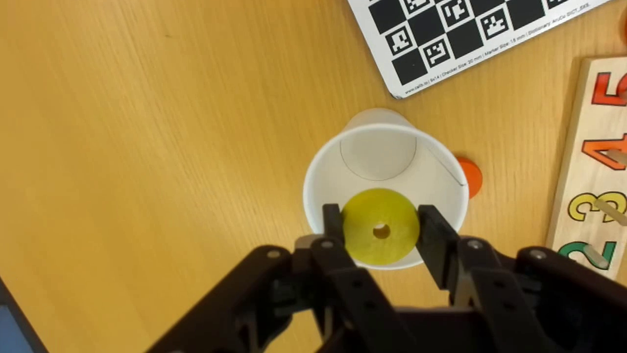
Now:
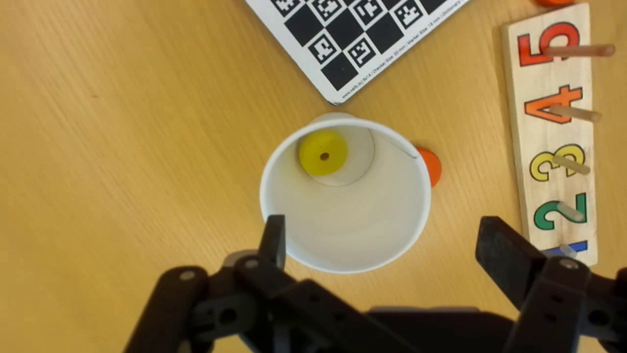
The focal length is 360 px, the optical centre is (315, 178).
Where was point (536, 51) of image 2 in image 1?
[612, 91]
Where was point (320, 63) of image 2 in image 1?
[393, 55]
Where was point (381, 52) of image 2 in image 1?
[456, 57]
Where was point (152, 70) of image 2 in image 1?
[228, 23]
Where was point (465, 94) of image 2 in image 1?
[526, 118]
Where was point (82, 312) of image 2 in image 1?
[110, 232]
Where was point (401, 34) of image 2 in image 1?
[481, 44]
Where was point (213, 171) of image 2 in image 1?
[261, 133]
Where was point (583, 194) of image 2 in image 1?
[613, 242]
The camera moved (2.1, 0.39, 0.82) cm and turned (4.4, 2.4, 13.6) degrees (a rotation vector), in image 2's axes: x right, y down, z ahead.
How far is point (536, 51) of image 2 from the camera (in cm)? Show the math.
Same point in image 1: (612, 91)
Lens distortion: small
Without the rotation = (612, 91) rotated by (-4.4, -2.4, -13.6) degrees = (558, 60)
Shift in x = 558 - 536 = 22 px
Pixels from centre = 558 - 315 = 243 px
Depth = (focal length · move right - pixels from centre · move ahead) / shift = (360 · 2.1 - 243 · 0.82) / 22 = (756 - 199.26) / 22 = 556.74 / 22 = 25.3 cm
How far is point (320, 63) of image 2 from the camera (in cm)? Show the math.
Same point in image 1: (393, 55)
Lens distortion: small
Without the rotation = (393, 55) rotated by (-4.4, -2.4, -13.6) degrees = (349, 73)
Shift in x = 349 - 320 = 29 px
Pixels from centre = 349 - 315 = 34 px
Depth = (focal length · move right - pixels from centre · move ahead) / shift = (360 · 2.1 - 34 · 0.82) / 29 = (756 - 27.88) / 29 = 728.12 / 29 = 25.1 cm
